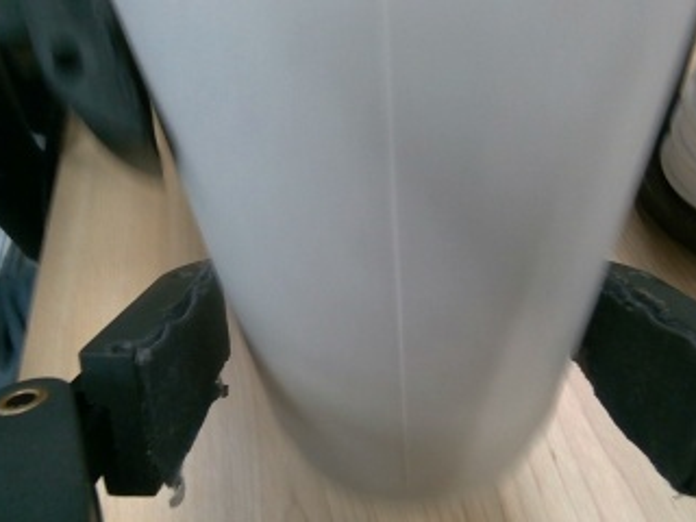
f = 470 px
| 3D distance between the spot at (x=634, y=227) and the spot at (x=586, y=479) | 11.0 cm. |
| farther item, the spot at (x=657, y=192) vs the spot at (x=55, y=212) | The spot at (x=55, y=212). |
| depth of the spot at (x=634, y=227) | 20.2 cm. |
| larger camera distance the spot at (x=11, y=464) or the spot at (x=586, y=479) | The spot at (x=586, y=479). |
| depth difference (the spot at (x=242, y=490) farther than the spot at (x=599, y=322)) | 9.3 cm. |
